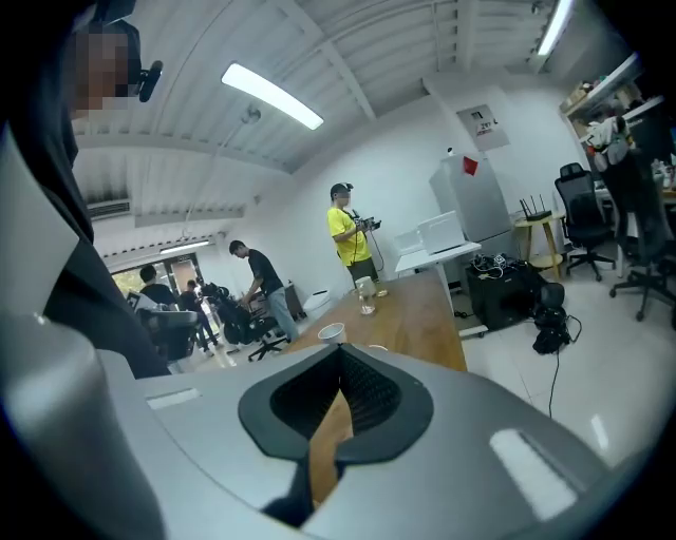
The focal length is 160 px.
<question>How far is point column 300, row 175 from me, looking through this camera?</question>
<answer>2.59 meters.</answer>
<question>How far is point column 454, row 246 from me, looking through this camera?</question>
<answer>1.00 meters.</answer>
<question>How far is point column 327, row 139 from me, looking through this camera?</question>
<answer>2.20 meters.</answer>
